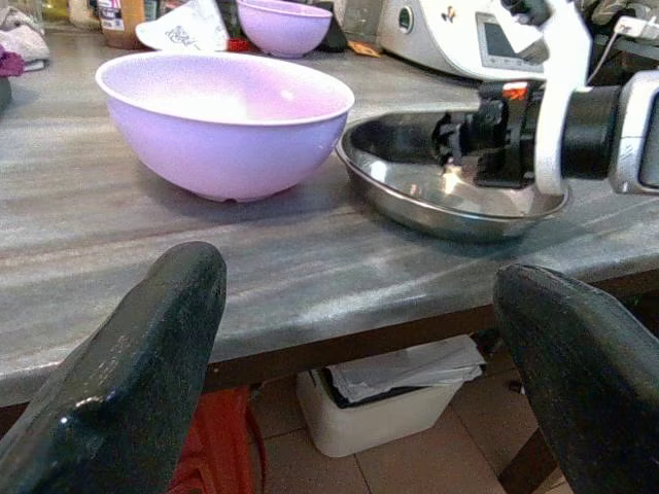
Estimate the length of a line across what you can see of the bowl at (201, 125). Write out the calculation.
Real span ≈ 12.1 cm
Endpoints: (114, 122), (341, 131)
Span in the image = √((341 − 114)² + (131 − 122)²) = 227 px
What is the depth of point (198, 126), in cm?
19.3
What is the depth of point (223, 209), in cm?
24.9
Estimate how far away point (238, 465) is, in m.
0.503
